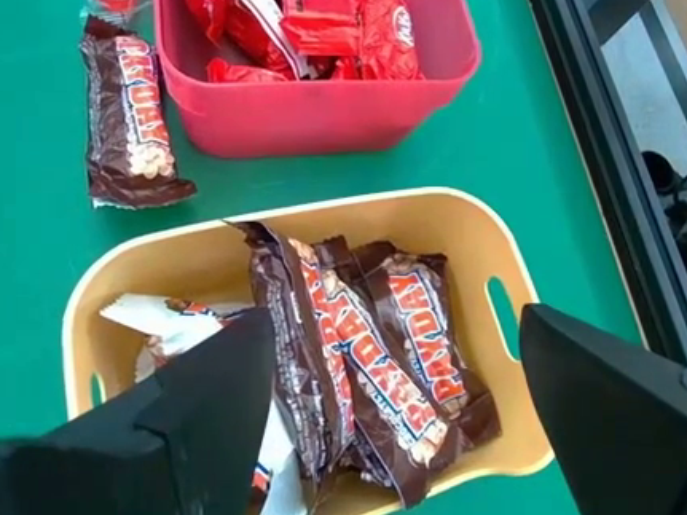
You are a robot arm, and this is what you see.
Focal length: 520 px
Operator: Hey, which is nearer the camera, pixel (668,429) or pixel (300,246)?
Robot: pixel (668,429)
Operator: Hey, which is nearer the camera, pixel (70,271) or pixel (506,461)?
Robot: pixel (506,461)
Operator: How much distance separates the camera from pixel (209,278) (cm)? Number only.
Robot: 19.9
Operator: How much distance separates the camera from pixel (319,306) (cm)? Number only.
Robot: 17.7
